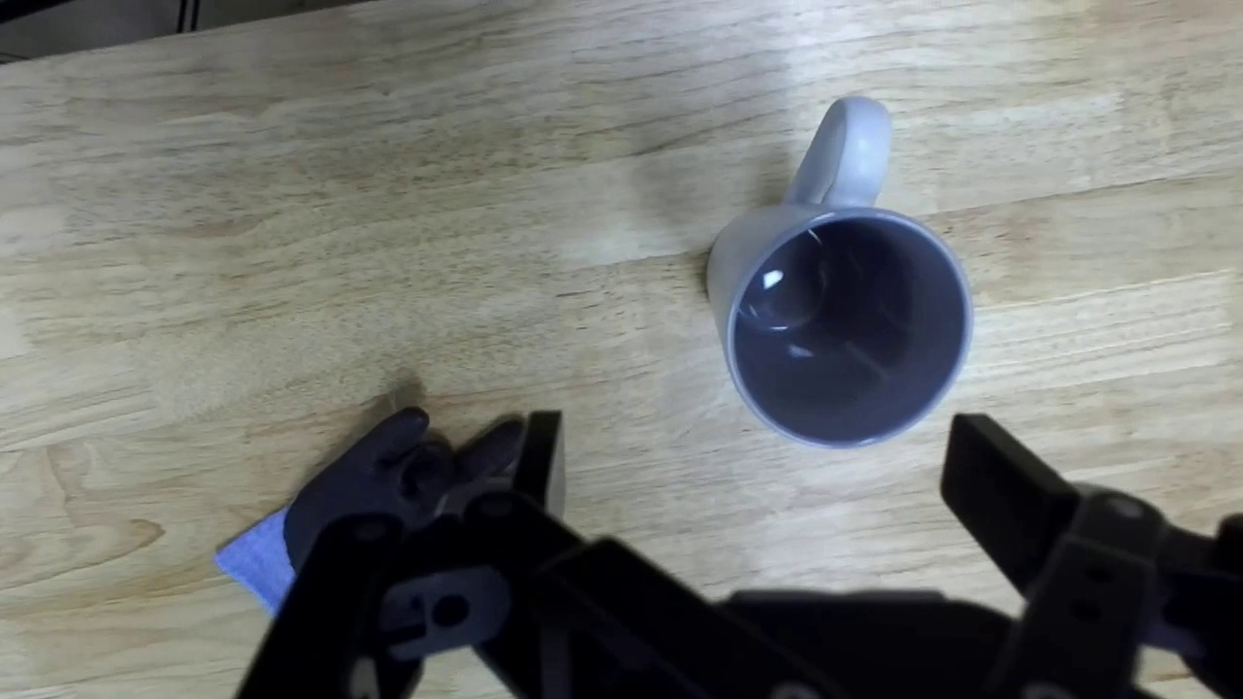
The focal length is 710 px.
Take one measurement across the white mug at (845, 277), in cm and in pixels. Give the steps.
Real size: about 7.7 cm
Edges: (719, 338), (935, 235)
Size in the image = sqrt((935 - 719)^2 + (338 - 235)^2) = 239 px
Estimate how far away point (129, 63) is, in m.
0.338
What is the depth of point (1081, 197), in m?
0.353
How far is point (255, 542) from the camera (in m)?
0.403
